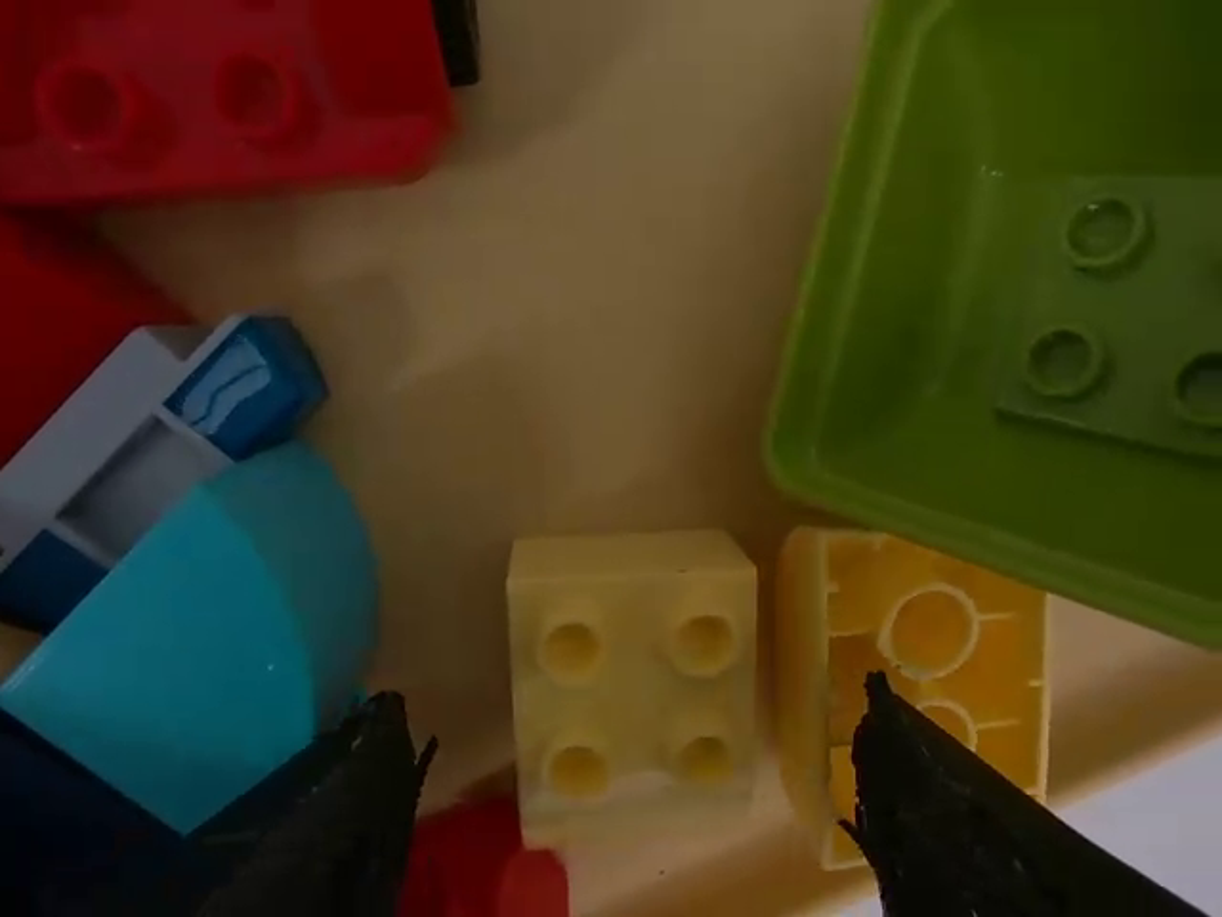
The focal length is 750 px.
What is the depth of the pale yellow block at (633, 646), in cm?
10.4
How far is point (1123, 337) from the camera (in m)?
0.094
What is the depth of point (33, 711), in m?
0.079
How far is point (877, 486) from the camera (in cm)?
9.6
